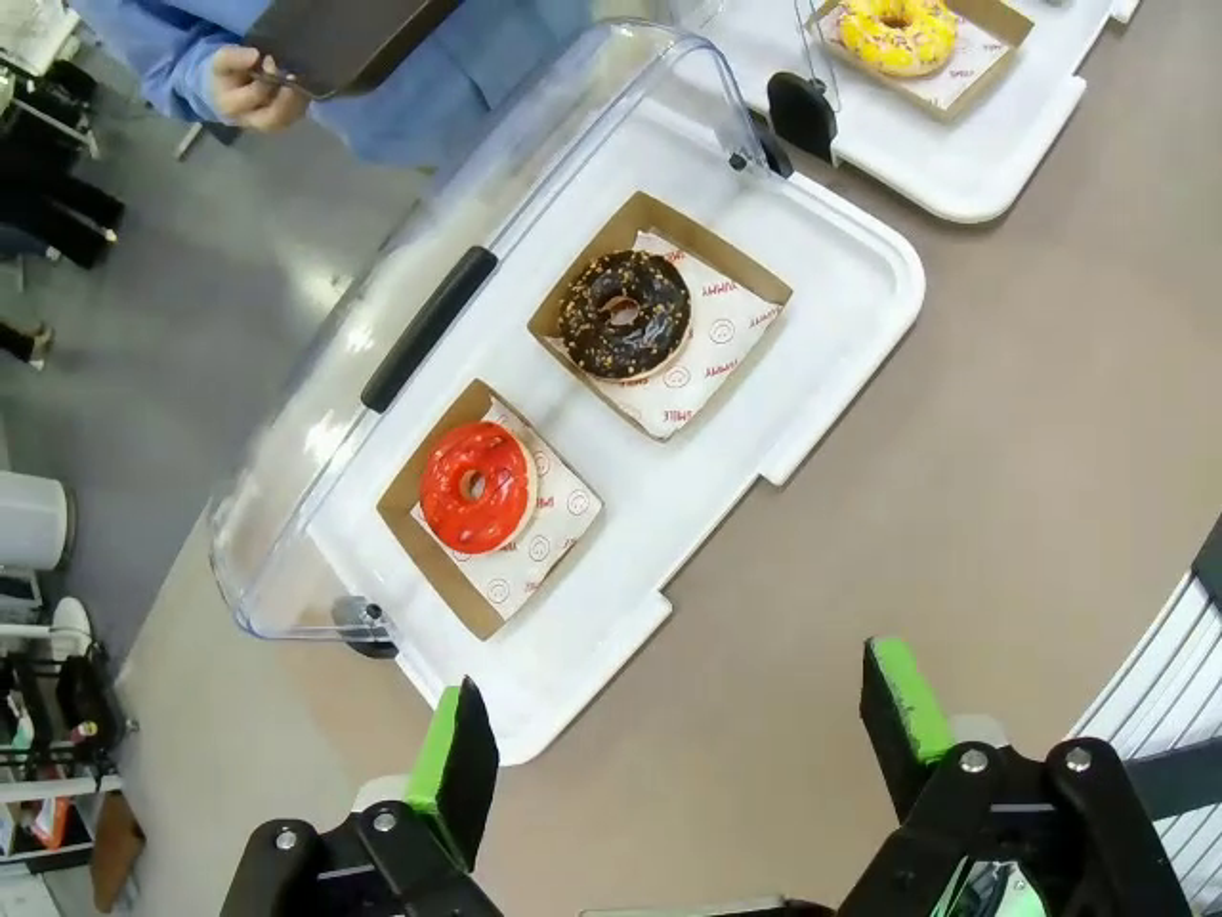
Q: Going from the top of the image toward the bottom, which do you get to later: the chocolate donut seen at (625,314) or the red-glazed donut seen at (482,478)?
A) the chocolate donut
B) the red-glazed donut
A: B
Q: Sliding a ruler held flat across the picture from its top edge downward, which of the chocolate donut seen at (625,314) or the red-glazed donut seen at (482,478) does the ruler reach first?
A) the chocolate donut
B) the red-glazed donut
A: A
